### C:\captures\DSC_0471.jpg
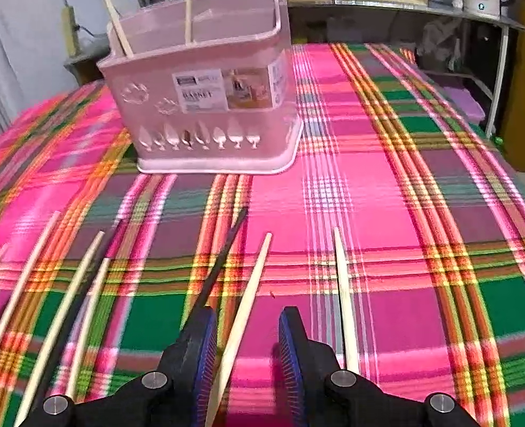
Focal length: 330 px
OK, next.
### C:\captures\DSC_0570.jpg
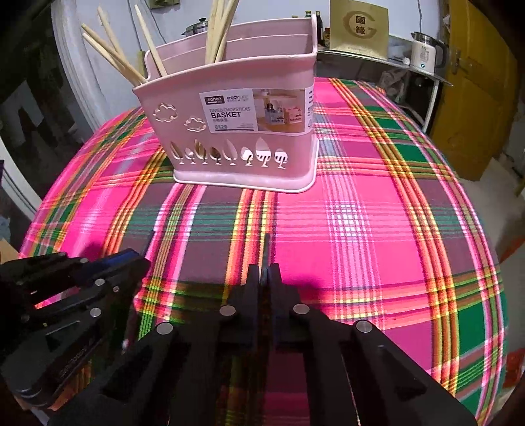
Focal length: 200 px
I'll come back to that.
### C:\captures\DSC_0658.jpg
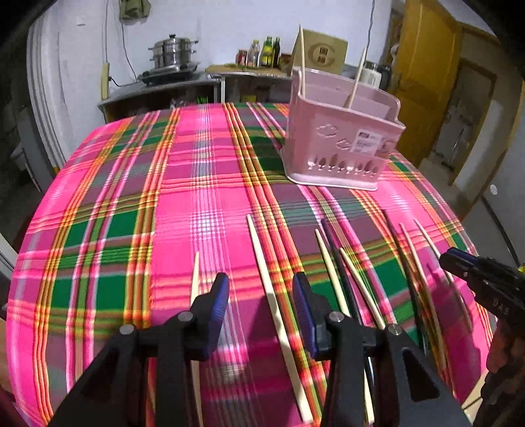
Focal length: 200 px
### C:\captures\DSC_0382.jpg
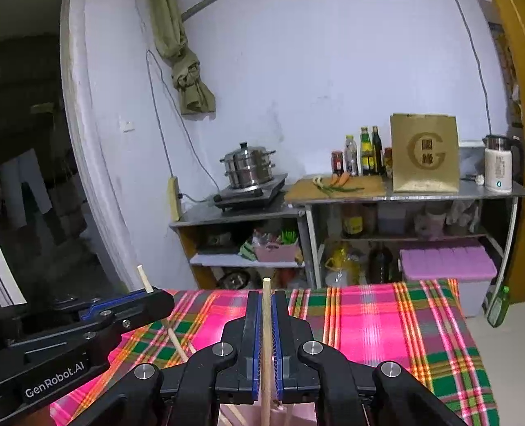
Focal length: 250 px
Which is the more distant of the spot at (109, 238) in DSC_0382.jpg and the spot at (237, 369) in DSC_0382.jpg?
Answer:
the spot at (109, 238) in DSC_0382.jpg
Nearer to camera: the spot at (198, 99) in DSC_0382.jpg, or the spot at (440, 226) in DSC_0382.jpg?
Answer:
the spot at (440, 226) in DSC_0382.jpg
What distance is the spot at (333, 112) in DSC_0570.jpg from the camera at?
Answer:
about 25.2 centimeters
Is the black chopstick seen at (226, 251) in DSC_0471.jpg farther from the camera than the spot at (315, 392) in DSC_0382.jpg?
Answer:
yes
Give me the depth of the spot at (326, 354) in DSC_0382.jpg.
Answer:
about 7.2 centimeters
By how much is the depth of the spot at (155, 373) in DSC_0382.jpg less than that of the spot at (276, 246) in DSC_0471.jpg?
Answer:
14.2 centimeters
